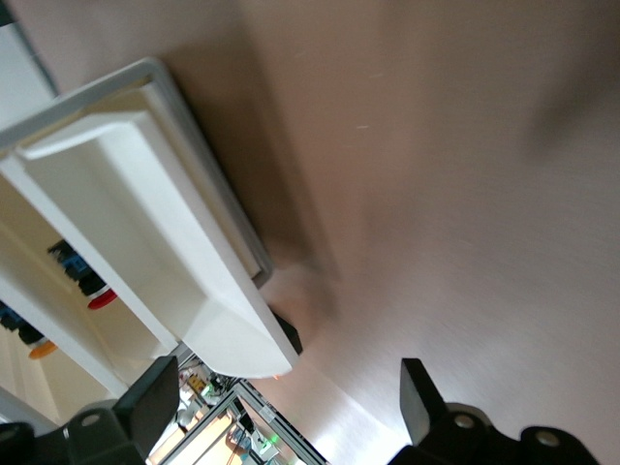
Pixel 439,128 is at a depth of 19.5cm.
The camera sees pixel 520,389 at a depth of 28.0cm.
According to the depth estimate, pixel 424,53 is 17.6cm from the camera.
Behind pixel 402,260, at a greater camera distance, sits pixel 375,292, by 5.9cm.
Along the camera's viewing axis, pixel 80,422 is 10.3cm out.
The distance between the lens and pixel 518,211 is 19.2cm.
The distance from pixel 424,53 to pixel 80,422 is 19.5cm.
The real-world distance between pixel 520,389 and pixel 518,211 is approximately 16.4cm.
